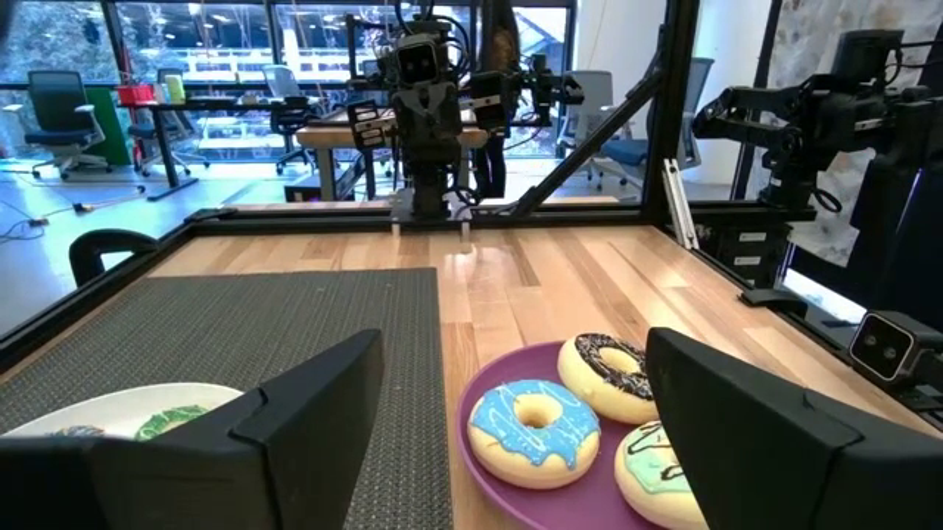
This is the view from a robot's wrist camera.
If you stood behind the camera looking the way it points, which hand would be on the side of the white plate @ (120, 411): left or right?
left

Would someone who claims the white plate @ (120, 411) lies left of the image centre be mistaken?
no

